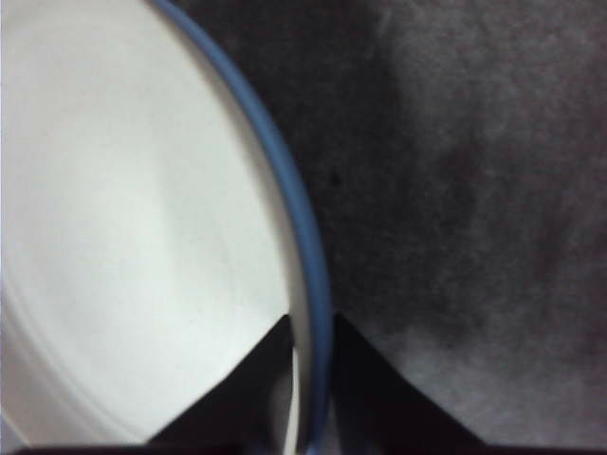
- Would you say the blue plate seen at (x=303, y=255) sits under 0.2 m away from the camera? Reply YES or NO.
= YES
- Would you say the white plate seen at (x=122, y=237) sits under 0.1 m away from the camera? Reply YES or NO.
= NO
- Would you say the point at (x=222, y=85) sits under 0.24 m away from the camera? Reply YES or NO.
= YES
- Would you say the point at (x=580, y=262) sits under 0.24 m away from the camera? Reply YES or NO.
= YES
